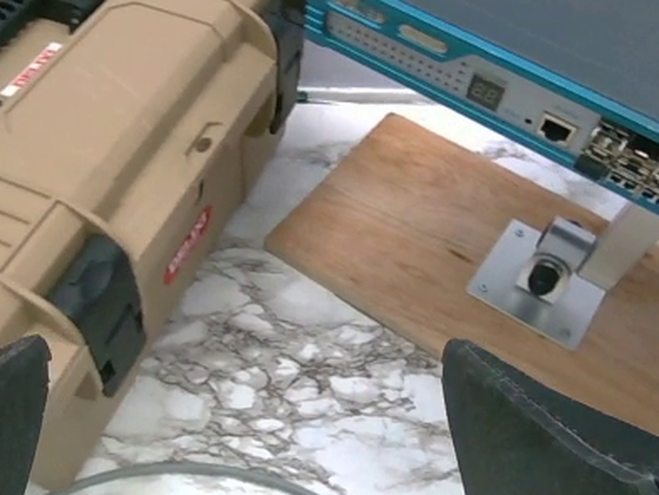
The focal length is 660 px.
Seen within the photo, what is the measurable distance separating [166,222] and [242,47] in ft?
0.516

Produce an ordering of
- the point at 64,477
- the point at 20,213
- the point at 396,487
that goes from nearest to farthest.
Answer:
the point at 20,213, the point at 64,477, the point at 396,487

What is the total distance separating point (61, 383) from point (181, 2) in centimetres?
27.4

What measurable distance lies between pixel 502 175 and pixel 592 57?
0.376m

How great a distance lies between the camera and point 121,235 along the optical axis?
368 mm

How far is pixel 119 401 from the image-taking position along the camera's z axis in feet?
1.592

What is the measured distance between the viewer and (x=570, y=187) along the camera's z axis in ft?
2.223

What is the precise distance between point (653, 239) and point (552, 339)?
117 millimetres

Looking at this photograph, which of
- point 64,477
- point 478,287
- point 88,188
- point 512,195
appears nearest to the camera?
point 88,188

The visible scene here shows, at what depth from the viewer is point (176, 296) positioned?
53.5 centimetres

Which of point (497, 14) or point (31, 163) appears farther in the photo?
point (31, 163)

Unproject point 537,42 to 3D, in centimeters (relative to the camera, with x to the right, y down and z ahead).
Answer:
(8.9, -8.8, 29.4)

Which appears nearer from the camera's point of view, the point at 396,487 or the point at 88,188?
the point at 88,188

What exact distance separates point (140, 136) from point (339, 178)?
0.937 ft

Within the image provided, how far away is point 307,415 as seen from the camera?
1.671 ft

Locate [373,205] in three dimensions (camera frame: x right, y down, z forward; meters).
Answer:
(0.040, -0.039, 0.626)

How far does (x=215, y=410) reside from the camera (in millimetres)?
505

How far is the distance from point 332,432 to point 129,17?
1.097 feet

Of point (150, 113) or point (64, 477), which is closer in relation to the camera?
point (150, 113)

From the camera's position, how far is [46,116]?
0.379 meters

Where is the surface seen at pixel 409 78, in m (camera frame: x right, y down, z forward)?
(0.039, -0.083, 0.332)

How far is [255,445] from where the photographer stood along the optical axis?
49.1 cm

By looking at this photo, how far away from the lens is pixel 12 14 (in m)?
0.436
